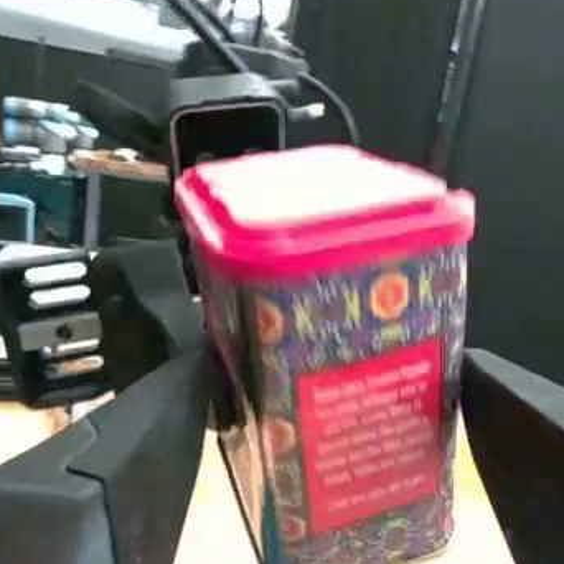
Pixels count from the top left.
[INFO] Own-frame vertical gripper shift toward the red spice box at (332, 231): up
